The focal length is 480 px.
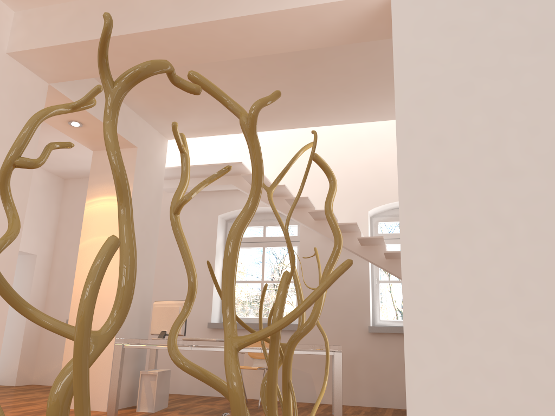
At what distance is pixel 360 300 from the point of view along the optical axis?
257 inches

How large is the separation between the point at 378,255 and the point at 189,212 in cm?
314

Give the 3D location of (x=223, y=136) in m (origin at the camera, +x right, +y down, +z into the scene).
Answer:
(-0.88, -1.16, 7.81)

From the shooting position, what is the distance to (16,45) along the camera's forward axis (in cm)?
396

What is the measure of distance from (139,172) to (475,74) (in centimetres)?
585

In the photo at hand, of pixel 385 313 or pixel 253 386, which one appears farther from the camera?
pixel 385 313

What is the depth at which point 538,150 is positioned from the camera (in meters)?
0.28

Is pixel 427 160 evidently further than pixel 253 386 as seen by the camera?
No

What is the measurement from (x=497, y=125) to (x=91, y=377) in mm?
5674

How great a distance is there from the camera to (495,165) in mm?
281

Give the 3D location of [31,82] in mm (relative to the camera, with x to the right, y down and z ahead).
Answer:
(-2164, -1102, 4222)

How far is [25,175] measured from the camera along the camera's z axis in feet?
13.5

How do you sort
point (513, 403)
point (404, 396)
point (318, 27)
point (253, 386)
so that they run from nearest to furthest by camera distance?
point (513, 403), point (318, 27), point (404, 396), point (253, 386)

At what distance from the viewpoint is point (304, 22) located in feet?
11.4

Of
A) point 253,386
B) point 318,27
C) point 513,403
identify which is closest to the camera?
point 513,403

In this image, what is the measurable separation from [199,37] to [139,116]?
8.19 feet

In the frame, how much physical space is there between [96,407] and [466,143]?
564 centimetres

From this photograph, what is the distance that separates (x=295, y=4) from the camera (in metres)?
3.33

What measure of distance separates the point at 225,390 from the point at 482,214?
0.39 metres

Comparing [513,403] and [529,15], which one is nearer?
[513,403]

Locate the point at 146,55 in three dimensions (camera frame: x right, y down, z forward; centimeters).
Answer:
(-108, -125, 394)

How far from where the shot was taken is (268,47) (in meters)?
3.77

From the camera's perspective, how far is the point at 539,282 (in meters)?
0.26
